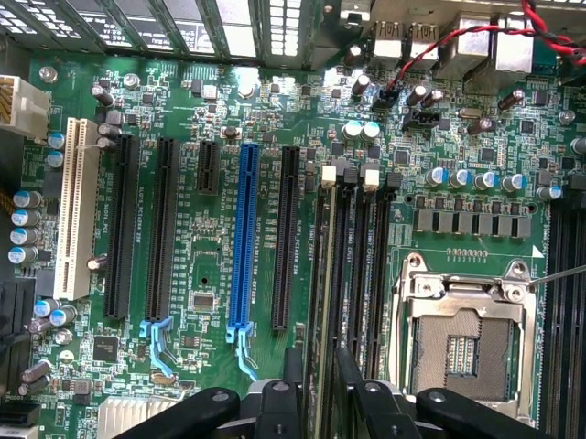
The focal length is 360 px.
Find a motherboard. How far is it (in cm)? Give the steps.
Pixel: (236, 215)
Opposite edges: (34, 245), (547, 258)
Size in pixels = √((547 − 34)² + (258 − 245)²) = 513 px
Physical size ≈ 26.8 cm
Depth = focal length × physical size ÷ size in pixels = 360 × 26.8 ÷ 513 = 18.8 cm
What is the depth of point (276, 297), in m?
0.182
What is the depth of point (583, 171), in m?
0.192
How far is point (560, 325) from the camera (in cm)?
18.8
